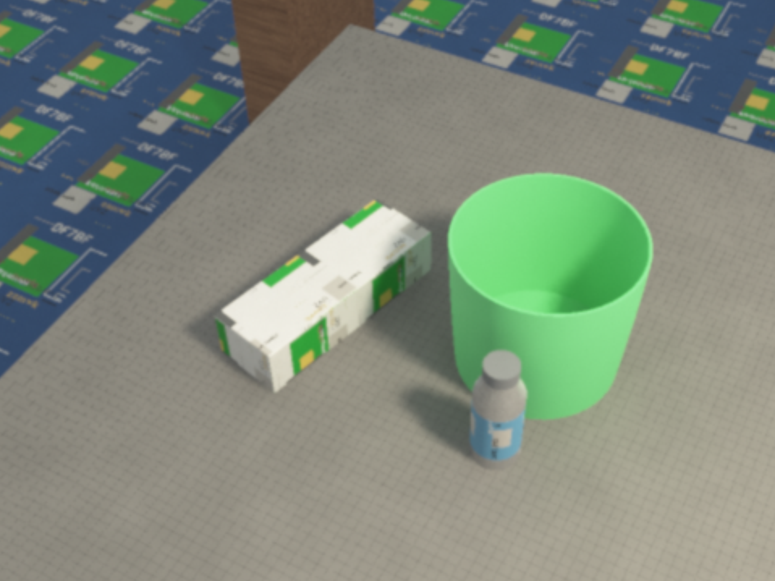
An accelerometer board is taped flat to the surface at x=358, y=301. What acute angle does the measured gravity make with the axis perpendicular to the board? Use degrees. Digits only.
90
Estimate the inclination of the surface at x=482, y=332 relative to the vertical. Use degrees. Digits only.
3
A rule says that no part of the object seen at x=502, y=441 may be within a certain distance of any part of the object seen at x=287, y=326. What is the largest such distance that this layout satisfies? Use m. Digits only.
0.162
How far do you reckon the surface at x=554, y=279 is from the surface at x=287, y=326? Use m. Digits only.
0.259
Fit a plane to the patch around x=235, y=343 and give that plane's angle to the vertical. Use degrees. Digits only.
1
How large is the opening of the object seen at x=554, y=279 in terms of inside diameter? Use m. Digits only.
0.163
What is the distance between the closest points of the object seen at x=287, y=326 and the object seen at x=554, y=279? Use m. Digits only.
0.066
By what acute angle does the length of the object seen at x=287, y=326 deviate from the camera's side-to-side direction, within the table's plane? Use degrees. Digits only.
46
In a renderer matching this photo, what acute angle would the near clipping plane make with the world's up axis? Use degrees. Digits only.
47
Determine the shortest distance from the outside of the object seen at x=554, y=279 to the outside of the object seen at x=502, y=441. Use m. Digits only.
0.012
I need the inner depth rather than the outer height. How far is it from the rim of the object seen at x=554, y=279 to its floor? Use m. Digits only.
0.137
